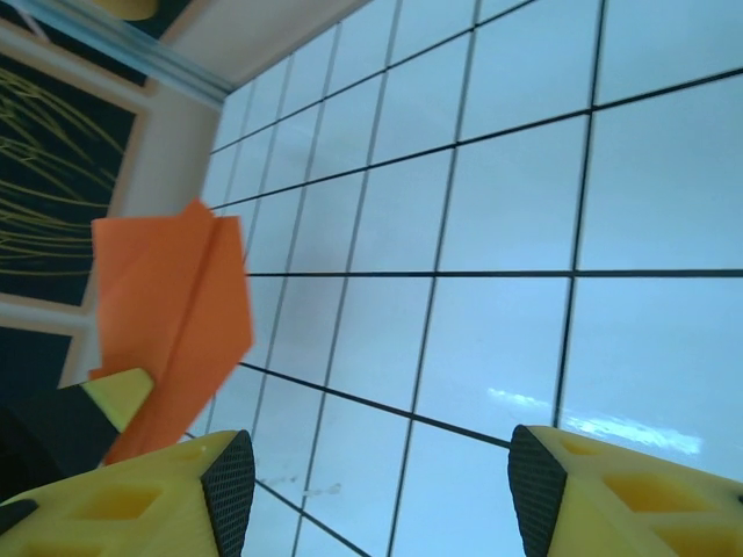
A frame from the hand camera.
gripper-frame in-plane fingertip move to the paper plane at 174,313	13.1 centimetres to the left; 7.8 centimetres down.
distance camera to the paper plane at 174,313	29.7 centimetres.
